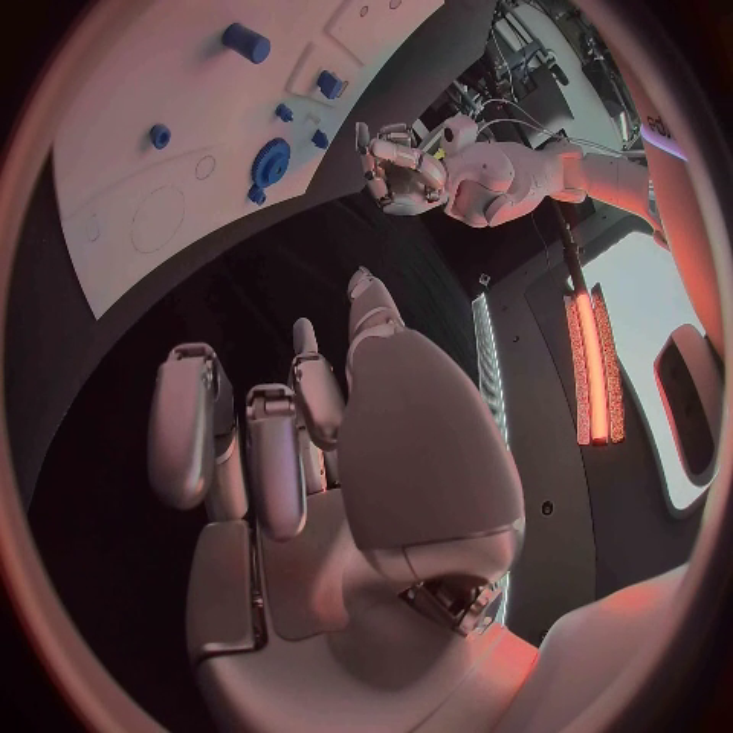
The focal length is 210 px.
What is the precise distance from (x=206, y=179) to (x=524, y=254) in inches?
108.53

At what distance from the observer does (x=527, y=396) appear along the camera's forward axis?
48.09 inches

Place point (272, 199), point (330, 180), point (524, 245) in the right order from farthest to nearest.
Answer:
point (524, 245)
point (330, 180)
point (272, 199)

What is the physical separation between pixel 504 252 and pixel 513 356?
1.12 meters

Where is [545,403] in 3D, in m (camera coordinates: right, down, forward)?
(1.266, 0.208, 1.066)

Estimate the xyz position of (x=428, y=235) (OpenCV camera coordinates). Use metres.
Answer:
(0.760, -1.183, 2.087)

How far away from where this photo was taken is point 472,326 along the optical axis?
2.15m

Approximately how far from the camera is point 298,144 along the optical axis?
9.24 inches

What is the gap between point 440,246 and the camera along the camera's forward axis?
88.23 inches

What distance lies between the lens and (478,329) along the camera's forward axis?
2.10m

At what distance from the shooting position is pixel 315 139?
0.810 feet

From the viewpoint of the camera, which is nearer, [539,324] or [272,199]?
[272,199]

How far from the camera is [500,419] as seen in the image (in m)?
1.34

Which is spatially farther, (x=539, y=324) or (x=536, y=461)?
(x=539, y=324)

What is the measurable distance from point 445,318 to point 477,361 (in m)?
0.63

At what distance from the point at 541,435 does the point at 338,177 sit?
155.4 centimetres

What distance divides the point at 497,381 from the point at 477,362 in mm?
336

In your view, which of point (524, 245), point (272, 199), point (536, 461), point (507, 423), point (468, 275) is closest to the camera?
point (272, 199)

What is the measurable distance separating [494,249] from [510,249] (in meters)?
0.20

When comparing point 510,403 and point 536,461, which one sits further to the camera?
point 510,403

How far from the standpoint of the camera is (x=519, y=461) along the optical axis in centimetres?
105.8

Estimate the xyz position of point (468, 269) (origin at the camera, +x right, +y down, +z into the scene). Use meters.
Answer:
(1.325, -0.962, 2.251)

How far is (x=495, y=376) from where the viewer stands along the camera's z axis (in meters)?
1.59
